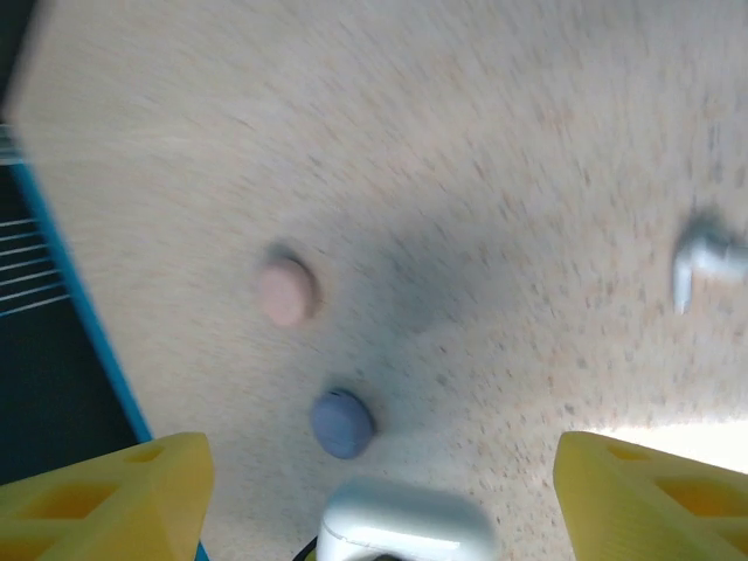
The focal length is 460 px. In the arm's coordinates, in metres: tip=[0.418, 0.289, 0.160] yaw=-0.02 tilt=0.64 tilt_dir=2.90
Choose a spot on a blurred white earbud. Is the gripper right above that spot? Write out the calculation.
Blurred white earbud: at (701, 263)
Spot straight below the gripper: (575, 271)
Gap right in the picture ≈ 0.047 m
Gap up in the picture ≈ 0.014 m
Picture right, in the arm's axes = (cos(yaw), sin(yaw)) = (cos(-0.02), sin(-0.02)) = (1.000, -0.020)
Picture up, in the arm's axes = (-sin(yaw), cos(yaw)) = (0.020, 1.000)
Move = gap right * picture right + gap up * picture up = 0.047 * (1.000, -0.020) + 0.014 * (0.020, 1.000) = (0.047, 0.013) m
Target = tip + move = (0.418, 0.289) + (0.047, 0.013) = (0.465, 0.302) m
Distance to move = sqrt(0.047^2 + 0.013^2) = 0.049 m
Lined up (within 0.02 m)? 0.049 >= 0.02, so no
